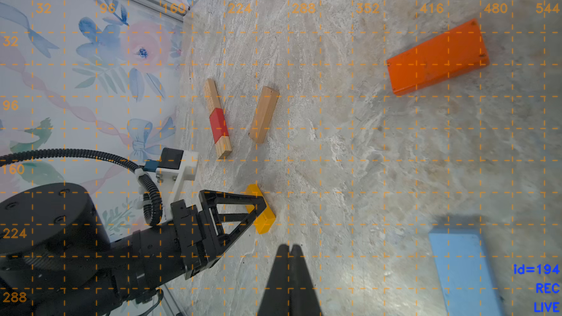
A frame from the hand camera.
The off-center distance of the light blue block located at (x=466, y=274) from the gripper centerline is 11 centimetres to the right.
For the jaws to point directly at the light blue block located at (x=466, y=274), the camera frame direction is down.
